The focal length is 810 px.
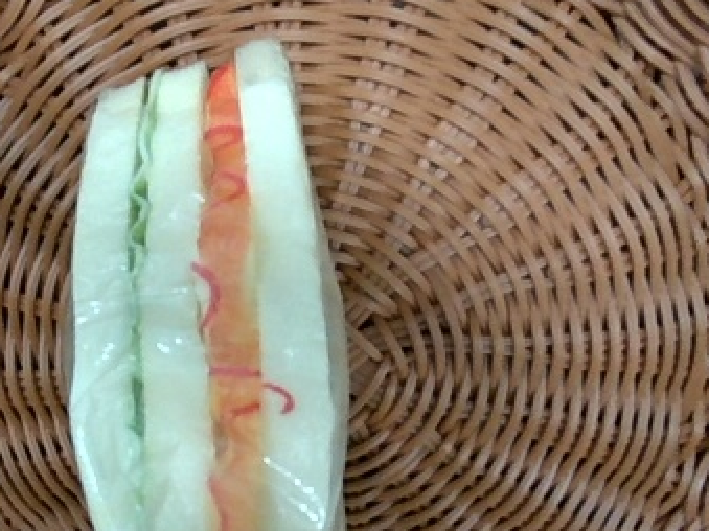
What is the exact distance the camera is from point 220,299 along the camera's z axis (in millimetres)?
151

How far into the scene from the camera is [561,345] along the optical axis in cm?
21.7

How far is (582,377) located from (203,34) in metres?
0.132

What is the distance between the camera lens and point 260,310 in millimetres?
151

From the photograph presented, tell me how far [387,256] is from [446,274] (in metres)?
0.016

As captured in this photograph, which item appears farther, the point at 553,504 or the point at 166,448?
the point at 553,504

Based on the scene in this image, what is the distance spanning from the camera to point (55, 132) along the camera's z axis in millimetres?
209

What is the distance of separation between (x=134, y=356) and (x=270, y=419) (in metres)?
0.028

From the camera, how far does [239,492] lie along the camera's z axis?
13.6 cm

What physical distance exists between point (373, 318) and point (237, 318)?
0.244 ft

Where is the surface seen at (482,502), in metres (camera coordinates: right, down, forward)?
(0.035, 0.067, 0.227)

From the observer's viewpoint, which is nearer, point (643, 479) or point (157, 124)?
point (157, 124)

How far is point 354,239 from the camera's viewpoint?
8.49 inches

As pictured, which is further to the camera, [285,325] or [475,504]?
[475,504]

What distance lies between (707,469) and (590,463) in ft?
0.099

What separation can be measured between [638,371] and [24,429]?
0.171 m

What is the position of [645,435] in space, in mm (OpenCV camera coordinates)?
(77, 46, 223)

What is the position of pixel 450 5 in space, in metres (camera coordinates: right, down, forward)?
(0.023, -0.063, 0.205)

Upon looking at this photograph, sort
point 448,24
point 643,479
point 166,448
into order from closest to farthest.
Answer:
point 166,448 < point 448,24 < point 643,479

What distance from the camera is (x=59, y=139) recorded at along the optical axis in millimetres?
210

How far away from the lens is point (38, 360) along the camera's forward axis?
220mm

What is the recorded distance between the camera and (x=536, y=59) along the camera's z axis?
0.207 metres

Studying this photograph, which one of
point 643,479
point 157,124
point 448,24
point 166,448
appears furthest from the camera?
point 643,479
